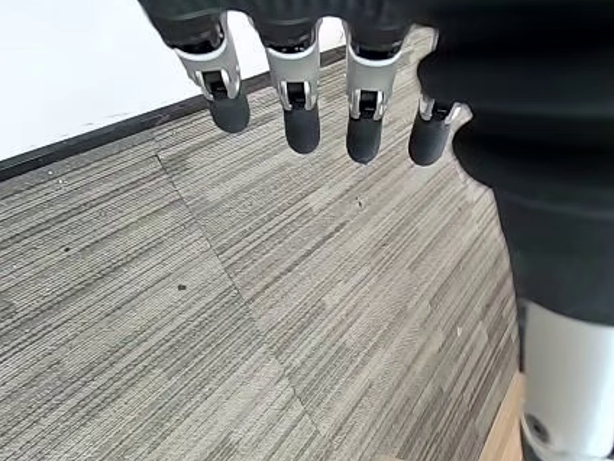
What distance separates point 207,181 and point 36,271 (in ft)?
0.949

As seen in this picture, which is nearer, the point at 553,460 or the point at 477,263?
the point at 553,460

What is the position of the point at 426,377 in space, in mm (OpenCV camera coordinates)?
(311, 382, 1129)

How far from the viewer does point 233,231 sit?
786mm

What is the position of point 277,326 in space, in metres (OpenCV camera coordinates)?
(-0.053, 0.176, 0.811)

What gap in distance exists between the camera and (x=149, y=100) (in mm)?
660

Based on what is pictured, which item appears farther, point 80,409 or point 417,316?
point 417,316

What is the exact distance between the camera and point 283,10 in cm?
7.9

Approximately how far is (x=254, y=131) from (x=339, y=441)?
62.4 cm

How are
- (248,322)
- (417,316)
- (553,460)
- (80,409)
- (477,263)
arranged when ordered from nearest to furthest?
(553,460)
(80,409)
(248,322)
(417,316)
(477,263)

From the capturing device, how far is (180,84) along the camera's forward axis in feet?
2.198

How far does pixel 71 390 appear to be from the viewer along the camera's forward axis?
0.571m

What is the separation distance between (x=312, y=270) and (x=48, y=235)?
18.08 inches

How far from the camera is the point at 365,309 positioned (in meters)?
0.997

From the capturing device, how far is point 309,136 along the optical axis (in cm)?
18.1

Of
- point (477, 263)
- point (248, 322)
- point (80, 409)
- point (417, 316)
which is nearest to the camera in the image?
point (80, 409)

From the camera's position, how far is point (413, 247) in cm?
118.7

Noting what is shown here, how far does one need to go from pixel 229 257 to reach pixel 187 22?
679mm

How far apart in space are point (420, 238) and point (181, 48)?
1.156 m

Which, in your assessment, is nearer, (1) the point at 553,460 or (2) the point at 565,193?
(2) the point at 565,193

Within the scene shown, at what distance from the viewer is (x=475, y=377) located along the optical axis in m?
1.318

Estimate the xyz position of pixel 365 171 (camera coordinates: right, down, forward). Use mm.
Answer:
(143, -140, 1092)

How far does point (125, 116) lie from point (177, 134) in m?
0.105
